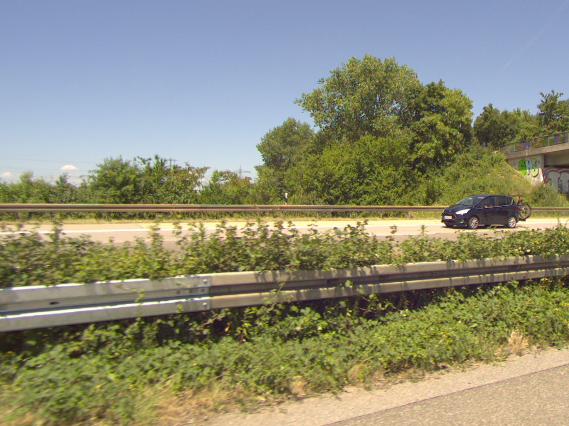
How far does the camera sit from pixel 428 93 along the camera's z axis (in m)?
51.7

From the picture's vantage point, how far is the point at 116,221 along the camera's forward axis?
19.6m

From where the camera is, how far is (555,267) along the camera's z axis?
19.6 feet

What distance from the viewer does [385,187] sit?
99.2ft

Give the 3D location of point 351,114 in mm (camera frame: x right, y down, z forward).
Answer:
(7294, -10273, 50972)

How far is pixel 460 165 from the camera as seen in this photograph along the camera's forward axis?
47.8 metres

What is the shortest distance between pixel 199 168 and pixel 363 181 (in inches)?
395

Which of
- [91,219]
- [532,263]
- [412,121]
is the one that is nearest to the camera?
[532,263]

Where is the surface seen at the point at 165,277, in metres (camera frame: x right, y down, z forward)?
(-0.96, 0.50, 4.11)

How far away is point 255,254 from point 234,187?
22.3 metres

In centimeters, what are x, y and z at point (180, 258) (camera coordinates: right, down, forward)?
(-89, 38, 433)

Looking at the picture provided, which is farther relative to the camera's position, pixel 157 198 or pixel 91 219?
pixel 157 198

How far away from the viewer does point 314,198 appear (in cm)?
2812

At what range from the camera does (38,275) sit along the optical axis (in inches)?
158

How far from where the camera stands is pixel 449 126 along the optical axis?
48558 millimetres

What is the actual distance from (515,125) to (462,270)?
59702 mm

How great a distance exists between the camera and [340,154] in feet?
101

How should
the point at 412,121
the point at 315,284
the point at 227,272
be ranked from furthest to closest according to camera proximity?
the point at 412,121 > the point at 315,284 > the point at 227,272

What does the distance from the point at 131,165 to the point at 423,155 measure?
35.2 m

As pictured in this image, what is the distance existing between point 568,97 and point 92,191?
53.0m

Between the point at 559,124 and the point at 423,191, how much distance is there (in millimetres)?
19390

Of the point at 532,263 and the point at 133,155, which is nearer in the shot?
the point at 532,263

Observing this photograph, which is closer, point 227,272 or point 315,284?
point 227,272
